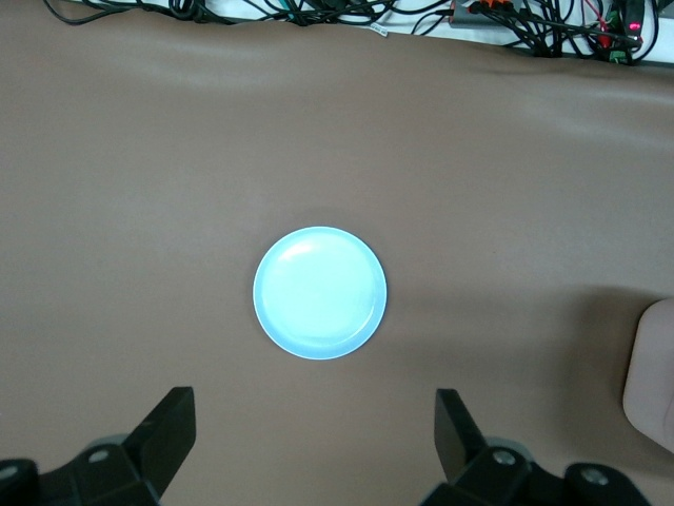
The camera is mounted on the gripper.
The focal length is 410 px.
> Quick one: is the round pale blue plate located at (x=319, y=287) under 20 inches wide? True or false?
True
